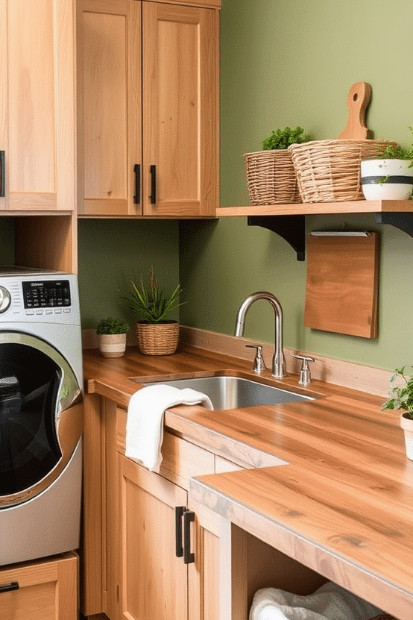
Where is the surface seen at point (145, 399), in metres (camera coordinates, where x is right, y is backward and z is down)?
(-0.17, -2.52, 0.26)

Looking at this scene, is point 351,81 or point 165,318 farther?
point 165,318

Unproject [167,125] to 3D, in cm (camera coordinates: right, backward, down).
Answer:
(-15, -340, -70)

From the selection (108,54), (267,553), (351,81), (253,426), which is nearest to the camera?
(267,553)

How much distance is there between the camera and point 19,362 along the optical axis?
9.06ft

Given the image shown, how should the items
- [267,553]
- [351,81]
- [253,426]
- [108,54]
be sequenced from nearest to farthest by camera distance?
1. [267,553]
2. [253,426]
3. [351,81]
4. [108,54]

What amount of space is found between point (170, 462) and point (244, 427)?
31 centimetres

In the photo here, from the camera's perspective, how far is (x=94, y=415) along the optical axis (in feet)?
9.73

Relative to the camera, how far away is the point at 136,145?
3328mm

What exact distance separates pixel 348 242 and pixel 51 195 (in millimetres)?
982

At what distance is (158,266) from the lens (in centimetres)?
373

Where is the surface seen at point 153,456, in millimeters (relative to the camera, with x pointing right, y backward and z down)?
(-148, -2444, 406)

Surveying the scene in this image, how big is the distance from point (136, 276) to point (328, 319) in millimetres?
1099

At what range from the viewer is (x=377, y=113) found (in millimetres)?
2614

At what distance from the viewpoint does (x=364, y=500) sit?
1.65 metres

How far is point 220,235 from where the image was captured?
3.50m

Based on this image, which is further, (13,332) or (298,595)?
(13,332)

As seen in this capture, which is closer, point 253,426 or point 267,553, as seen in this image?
point 267,553

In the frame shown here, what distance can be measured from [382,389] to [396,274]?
336mm

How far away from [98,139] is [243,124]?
55 cm

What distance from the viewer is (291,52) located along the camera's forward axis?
3.03 m

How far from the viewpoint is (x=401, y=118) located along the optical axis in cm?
252

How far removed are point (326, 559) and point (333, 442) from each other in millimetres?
702
